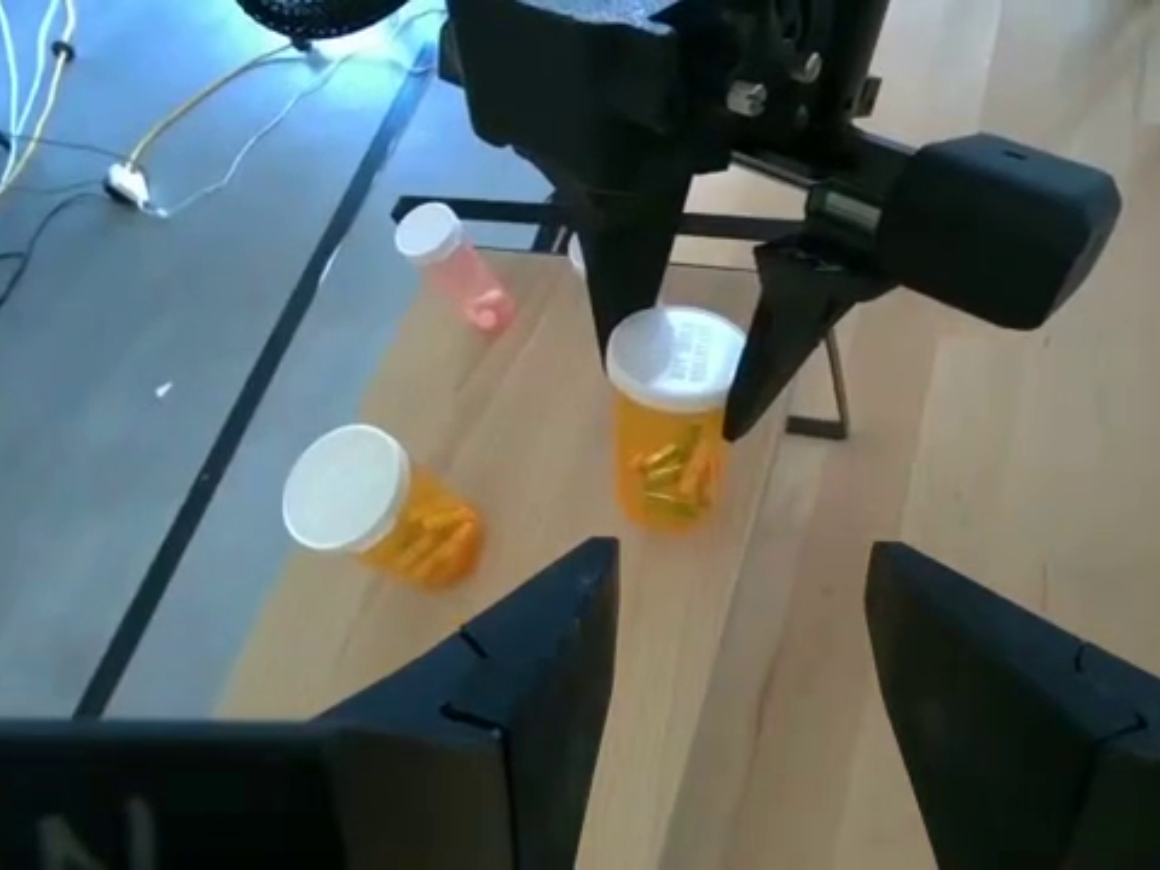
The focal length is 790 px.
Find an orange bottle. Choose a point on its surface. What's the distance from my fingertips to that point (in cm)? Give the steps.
Where the fingertips would meet: pixel (748, 579), depth ≈ 11.0 cm
Orange bottle: pixel (670, 436), depth ≈ 26.2 cm
Forward = object depth − fingertip depth = 26.2 − 11.0 = 15.2 cm
Right of the fingertips ≈ -1.2 cm
Down from the fingertips ≈ -2.1 cm
Total distance = √(forward² + right² + down²) = √(15.2² + (-1.2)² + (-2.1)²) = 15.4 cm
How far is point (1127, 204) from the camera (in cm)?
48.2
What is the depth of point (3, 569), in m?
1.59
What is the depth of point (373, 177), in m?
1.84
